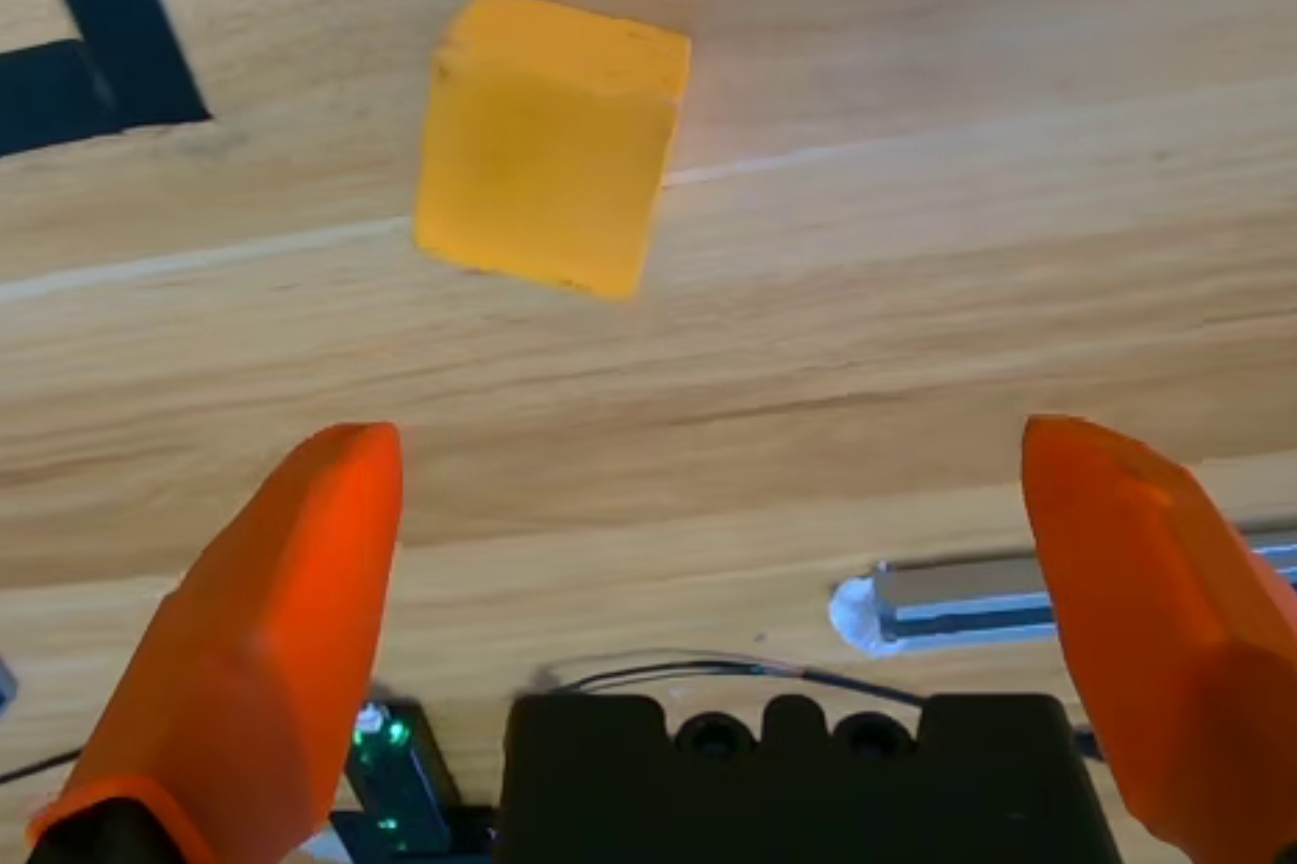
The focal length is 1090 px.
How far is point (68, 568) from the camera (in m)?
0.30
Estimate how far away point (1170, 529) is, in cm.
11.3
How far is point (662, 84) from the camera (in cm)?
17.8
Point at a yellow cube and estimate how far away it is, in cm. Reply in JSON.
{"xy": [545, 137], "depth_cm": 17.7}
